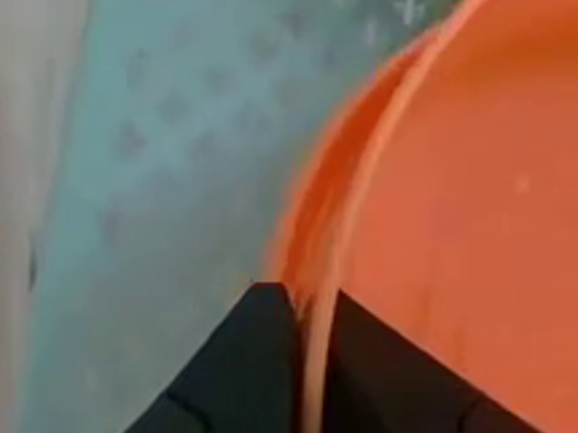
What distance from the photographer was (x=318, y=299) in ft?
0.309

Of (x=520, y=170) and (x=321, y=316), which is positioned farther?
(x=520, y=170)

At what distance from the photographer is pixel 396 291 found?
14.0cm

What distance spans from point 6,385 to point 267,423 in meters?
0.239

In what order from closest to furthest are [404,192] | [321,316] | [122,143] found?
1. [321,316]
2. [404,192]
3. [122,143]

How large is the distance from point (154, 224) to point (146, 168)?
0.038ft

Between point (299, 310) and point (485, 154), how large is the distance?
0.181 ft

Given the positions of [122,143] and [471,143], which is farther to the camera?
[122,143]

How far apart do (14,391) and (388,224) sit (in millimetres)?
193

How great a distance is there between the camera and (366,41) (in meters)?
0.189

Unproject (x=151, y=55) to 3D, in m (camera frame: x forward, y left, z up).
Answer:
(0.177, 0.028, 0.033)

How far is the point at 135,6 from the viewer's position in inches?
6.99

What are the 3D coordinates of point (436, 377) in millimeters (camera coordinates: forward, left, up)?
(81, -13, -14)

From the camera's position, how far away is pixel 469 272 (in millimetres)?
144

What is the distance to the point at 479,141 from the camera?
0.144 meters

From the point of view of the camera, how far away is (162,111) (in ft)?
0.578

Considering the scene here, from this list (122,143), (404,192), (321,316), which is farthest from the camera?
(122,143)

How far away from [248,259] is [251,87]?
0.117 ft

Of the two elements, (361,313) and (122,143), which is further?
(122,143)

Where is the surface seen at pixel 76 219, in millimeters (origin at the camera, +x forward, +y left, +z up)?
(170, 42, -1)

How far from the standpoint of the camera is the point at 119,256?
0.170 metres

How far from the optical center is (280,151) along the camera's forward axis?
0.181 metres
